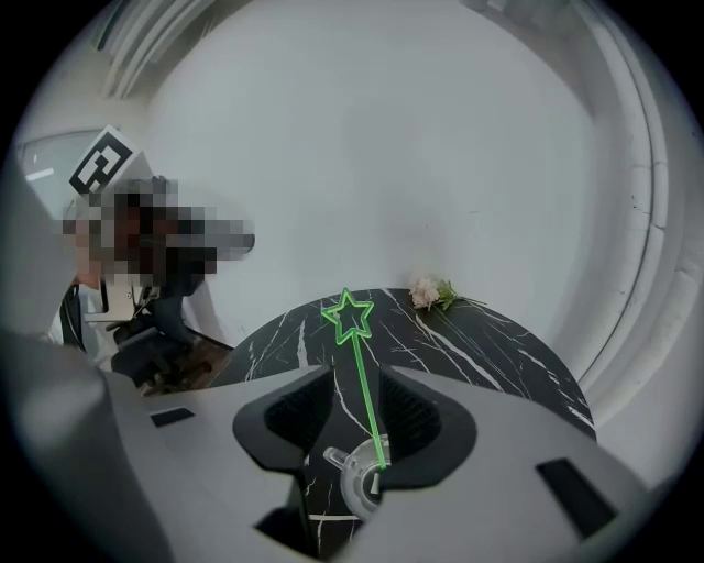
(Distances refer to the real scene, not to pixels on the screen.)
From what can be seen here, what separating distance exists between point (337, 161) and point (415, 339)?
2.031 feet

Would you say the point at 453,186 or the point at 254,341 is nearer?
the point at 254,341

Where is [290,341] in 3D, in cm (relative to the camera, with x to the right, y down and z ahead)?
(-16.7, 15.4, 40.4)

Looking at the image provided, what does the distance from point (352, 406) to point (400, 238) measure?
1.701 feet

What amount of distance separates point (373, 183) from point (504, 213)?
474mm

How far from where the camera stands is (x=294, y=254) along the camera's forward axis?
69.3 cm

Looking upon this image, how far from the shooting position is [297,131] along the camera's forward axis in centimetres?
48.5

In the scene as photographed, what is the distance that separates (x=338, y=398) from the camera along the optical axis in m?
0.26

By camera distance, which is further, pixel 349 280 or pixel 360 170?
pixel 349 280

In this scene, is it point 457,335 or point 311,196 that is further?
point 311,196

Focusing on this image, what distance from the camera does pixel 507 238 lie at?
0.47 meters

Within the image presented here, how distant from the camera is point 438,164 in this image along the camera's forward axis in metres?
0.44

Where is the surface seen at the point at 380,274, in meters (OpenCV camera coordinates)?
(0.097, -0.030, 0.642)

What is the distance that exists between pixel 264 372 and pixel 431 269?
60.5 centimetres

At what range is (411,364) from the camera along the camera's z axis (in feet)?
1.06

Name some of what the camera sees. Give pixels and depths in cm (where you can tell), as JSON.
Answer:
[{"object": "tabletop", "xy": [496, 353], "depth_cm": 31.0}, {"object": "star stick", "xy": [364, 385]}, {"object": "cup", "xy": [350, 475]}]

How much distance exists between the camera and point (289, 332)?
1.434 ft

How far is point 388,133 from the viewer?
43.8 cm
